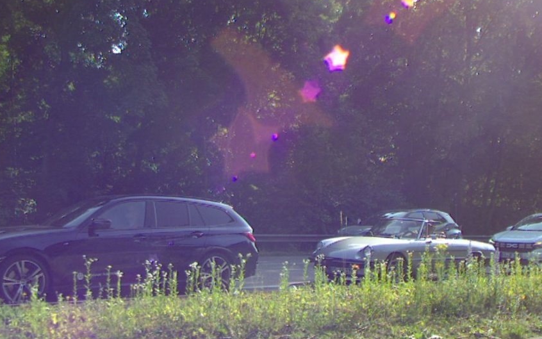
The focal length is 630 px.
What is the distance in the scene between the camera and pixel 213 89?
24.2 m

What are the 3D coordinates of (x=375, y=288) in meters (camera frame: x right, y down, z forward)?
(1.32, 1.48, 8.26)

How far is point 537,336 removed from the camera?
8.19 metres

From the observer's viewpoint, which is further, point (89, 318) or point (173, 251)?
point (173, 251)

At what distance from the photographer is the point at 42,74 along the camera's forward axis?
73.9ft

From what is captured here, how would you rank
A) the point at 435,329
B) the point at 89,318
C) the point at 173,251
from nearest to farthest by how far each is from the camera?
the point at 89,318, the point at 435,329, the point at 173,251

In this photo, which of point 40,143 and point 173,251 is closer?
point 173,251

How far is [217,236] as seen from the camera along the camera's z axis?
9188 mm

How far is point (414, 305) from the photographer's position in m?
8.44

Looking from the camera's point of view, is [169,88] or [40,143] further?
[169,88]

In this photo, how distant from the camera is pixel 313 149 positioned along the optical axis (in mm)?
25296

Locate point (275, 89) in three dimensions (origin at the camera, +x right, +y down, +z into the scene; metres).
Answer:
(0.12, -3.18, 26.86)

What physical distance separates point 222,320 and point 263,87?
2191 centimetres

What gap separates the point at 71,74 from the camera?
890 inches

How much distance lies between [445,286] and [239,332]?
3668mm

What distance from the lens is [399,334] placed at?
731 cm

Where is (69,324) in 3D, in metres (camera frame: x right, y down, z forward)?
(-1.97, 1.46, 5.90)

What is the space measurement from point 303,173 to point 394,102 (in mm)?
7514

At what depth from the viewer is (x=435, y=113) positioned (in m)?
34.9

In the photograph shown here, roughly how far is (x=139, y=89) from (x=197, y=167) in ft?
21.6

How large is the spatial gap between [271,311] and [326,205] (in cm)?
2234

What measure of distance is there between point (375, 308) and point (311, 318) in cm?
108

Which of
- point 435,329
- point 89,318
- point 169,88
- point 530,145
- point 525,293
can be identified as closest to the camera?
point 89,318
